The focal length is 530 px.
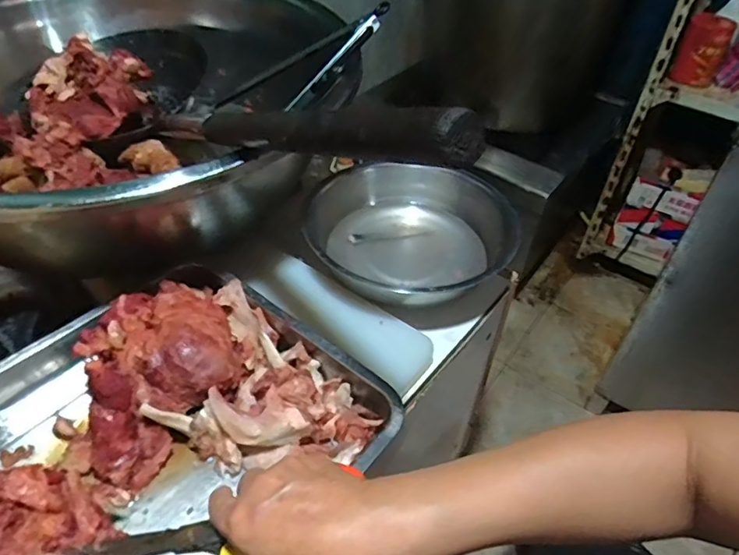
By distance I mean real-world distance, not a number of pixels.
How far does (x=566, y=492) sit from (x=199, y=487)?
0.334 meters

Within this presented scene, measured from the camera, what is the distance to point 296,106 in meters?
0.703

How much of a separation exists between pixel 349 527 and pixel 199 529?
0.418 feet

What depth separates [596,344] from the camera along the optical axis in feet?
5.509

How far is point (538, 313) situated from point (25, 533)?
1619 mm

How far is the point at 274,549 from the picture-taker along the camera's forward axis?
322 millimetres

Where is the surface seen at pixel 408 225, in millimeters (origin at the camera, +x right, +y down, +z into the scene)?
(61, -80, 819)

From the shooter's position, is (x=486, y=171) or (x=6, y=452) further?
(x=486, y=171)

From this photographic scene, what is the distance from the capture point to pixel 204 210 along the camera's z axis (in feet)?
2.157

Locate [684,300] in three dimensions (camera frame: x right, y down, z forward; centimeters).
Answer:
(68.7, 5.0, 115.2)

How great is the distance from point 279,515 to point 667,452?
0.252 metres

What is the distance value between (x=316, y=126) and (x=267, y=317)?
0.890ft

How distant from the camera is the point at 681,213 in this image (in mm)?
1817

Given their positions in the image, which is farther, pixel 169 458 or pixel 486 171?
pixel 486 171

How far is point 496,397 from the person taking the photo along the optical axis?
150.9 cm

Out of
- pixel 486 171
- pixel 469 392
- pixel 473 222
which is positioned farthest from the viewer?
pixel 486 171

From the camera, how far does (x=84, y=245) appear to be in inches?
23.89

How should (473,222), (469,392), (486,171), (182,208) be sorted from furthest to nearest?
1. (486,171)
2. (469,392)
3. (473,222)
4. (182,208)

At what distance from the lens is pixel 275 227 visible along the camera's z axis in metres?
0.824

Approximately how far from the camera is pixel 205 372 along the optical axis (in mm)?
514

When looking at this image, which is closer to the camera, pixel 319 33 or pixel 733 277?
pixel 319 33

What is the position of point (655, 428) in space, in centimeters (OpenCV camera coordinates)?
(19.4, 10.2, 36.0)

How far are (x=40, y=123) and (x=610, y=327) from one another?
1.637m
